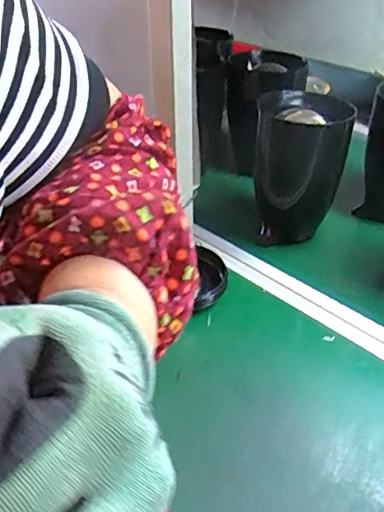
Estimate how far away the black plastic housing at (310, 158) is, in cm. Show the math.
Endpoints: (305, 91), (294, 244)
Actual size ≈ 21.2 cm
Size in pixels = √((305 - 294)² + (244 - 91)²) = 153 px
Focal length ≈ 530 px
Distance = focal length × actual size / size in pixels = 530 × 21.2 / 153 = 73.4 cm
